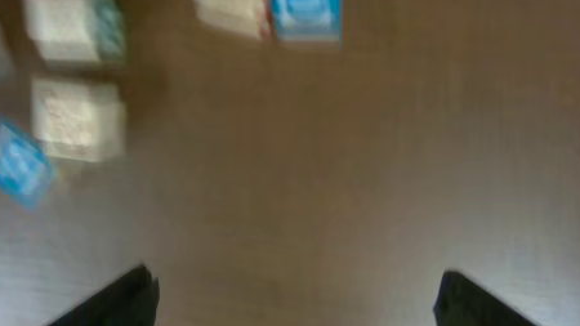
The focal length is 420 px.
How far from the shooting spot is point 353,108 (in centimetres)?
22.2

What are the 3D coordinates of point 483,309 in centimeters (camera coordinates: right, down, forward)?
(3.4, 2.6, 7.5)

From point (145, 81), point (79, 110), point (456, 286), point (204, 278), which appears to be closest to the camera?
point (456, 286)

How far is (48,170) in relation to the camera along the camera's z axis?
22.1 cm

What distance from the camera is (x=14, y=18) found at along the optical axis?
232 mm

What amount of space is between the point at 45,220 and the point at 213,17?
0.16 meters

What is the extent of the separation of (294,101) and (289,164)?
3.5cm

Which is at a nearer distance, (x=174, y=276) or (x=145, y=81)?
(x=145, y=81)

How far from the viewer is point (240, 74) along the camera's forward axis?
0.738 ft

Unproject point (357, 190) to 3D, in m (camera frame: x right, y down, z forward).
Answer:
(0.037, 0.015, 0.231)

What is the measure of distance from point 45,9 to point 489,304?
0.720 feet

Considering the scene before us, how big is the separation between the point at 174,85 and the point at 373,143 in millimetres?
113

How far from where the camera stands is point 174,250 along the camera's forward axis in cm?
25.1

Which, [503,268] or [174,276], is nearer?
[503,268]

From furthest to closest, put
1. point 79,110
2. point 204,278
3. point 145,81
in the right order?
point 204,278
point 145,81
point 79,110

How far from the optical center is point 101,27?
20.6cm

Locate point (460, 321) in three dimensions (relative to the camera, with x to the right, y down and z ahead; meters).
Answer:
(0.033, 0.031, 0.083)

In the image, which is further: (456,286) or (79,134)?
(79,134)

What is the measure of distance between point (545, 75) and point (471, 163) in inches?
2.28

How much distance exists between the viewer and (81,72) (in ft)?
0.77

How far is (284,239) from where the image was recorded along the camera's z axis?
0.794 ft

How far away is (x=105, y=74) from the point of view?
233 mm

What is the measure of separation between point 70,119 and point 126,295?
0.16 m
